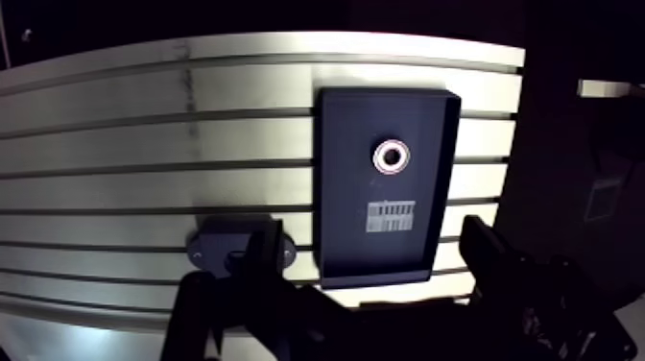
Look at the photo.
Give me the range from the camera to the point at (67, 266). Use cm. Roughly 39.5 cm.
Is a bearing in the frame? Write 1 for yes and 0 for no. 1
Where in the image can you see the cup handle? No cup handle visible.
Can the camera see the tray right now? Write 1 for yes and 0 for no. 1
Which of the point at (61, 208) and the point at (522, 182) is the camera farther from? The point at (522, 182).
